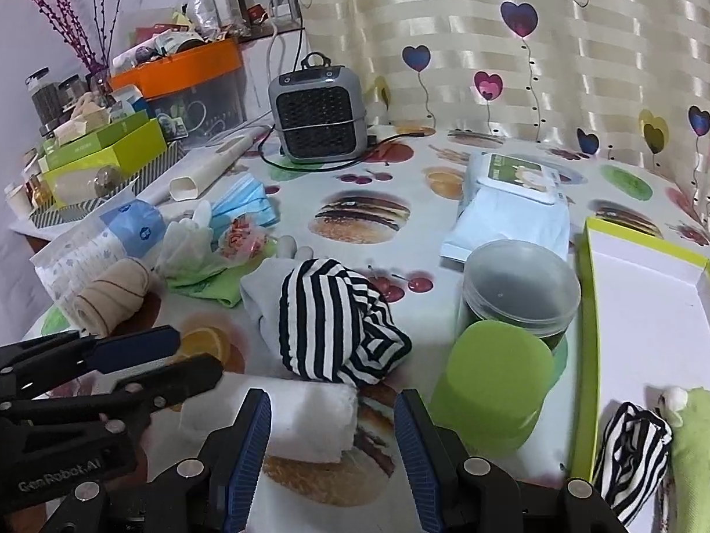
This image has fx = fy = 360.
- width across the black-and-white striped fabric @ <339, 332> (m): 0.076
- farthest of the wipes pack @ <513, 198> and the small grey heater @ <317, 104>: small grey heater
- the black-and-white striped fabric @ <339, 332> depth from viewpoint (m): 0.199
